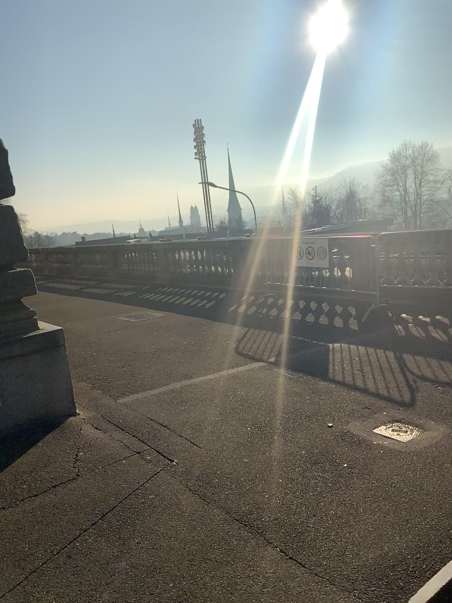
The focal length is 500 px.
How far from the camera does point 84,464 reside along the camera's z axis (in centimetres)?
317

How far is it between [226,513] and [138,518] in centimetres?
45

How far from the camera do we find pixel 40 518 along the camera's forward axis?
2.61 meters

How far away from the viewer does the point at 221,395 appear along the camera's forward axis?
422 centimetres

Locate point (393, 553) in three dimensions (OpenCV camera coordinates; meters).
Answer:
(0.73, 1.12, 2.15)

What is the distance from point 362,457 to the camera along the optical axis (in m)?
3.01

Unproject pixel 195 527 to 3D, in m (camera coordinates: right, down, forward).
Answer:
(-0.14, 1.14, 2.44)

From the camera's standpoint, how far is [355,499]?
258 cm

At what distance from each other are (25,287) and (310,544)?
280cm

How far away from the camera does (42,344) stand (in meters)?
3.90

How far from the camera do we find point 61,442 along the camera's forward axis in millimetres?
3475

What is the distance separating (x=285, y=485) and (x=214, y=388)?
1720 mm

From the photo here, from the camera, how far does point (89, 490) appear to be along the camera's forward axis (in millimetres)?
2859

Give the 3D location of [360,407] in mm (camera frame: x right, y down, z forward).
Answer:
(1024, 852, 3766)

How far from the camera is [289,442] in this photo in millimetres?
3270

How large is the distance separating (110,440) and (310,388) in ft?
5.84

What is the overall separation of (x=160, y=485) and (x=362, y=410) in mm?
1653
